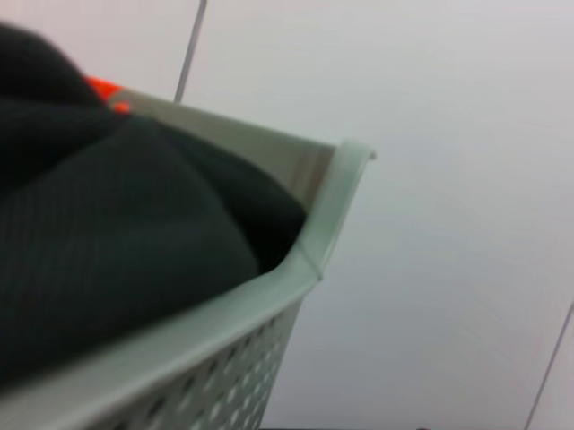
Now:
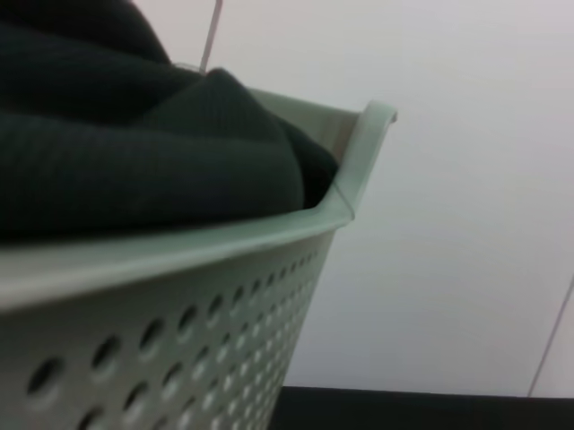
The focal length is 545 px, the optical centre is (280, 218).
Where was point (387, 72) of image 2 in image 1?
[376, 93]
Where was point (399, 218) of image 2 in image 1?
[389, 245]
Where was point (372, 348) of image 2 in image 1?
[361, 383]
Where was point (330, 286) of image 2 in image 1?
[316, 318]
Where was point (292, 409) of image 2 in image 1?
out of view
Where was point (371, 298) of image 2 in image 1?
[359, 330]
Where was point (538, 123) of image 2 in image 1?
[534, 146]
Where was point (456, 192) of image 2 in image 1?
[449, 218]
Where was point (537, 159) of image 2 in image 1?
[534, 183]
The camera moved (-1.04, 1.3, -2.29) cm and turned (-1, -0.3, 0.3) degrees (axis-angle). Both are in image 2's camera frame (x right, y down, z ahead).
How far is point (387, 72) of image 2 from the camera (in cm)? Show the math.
In image 1: (376, 93)
Lens distortion: small
With the camera's turn undone = (376, 93) rotated by (1, 0.3, -0.3) degrees = (379, 82)
Disparity in y = 82 - 72 = 10 px
Pixels from centre = 82 - 218 = -136 px
Depth = (focal length * move down - pixels from centre * move ahead) / disparity = (545 * 1.3 - (-136) * (-2.29)) / 10 = (708.5 - 311.44) / 10 = 397.06 / 10 = 39.7 cm
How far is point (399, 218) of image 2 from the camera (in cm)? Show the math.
In image 1: (389, 245)
Lens distortion: small
With the camera's turn undone = (389, 245) rotated by (1, 0.3, -0.3) degrees = (392, 235)
Disparity in y = 235 - 218 = 17 px
Pixels from centre = 235 - 218 = 17 px
Depth = (focal length * move down - pixels from centre * move ahead) / disparity = (545 * 1.3 - 17 * (-2.29)) / 17 = (708.5 - (-38.93)) / 17 = 747.43 / 17 = 44.0 cm
